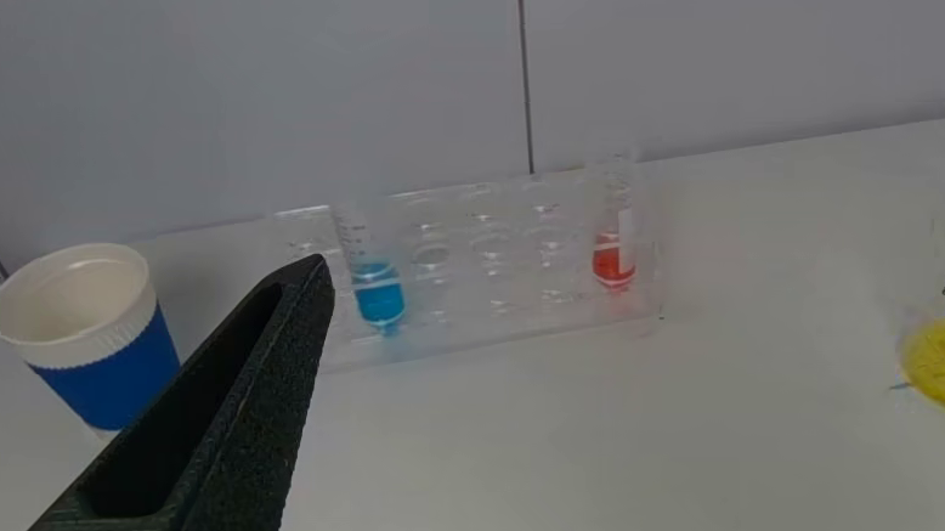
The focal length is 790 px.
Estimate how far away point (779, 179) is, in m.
0.623
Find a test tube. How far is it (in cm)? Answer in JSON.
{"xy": [375, 280], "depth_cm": 46.6}
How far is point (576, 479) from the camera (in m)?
0.426
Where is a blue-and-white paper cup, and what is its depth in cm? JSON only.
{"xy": [74, 310], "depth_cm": 43.5}
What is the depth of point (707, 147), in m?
0.670
